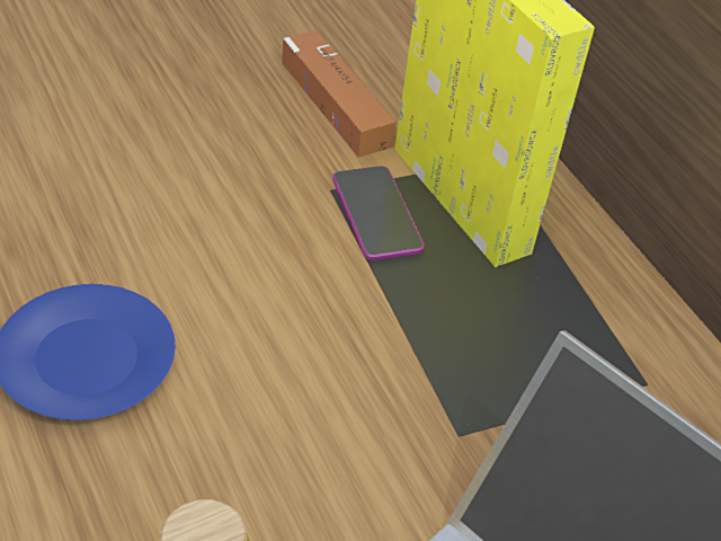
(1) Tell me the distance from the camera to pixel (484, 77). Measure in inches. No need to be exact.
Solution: 46 inches
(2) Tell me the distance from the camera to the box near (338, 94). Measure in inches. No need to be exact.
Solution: 54 inches
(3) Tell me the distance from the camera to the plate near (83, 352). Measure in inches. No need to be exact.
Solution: 44 inches
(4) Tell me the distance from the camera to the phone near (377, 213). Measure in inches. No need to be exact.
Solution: 51 inches
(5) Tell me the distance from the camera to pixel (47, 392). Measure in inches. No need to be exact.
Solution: 42 inches
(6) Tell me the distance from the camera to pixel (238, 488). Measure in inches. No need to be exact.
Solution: 41 inches
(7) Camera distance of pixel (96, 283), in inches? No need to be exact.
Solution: 47 inches
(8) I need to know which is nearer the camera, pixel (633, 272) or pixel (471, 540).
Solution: pixel (471, 540)
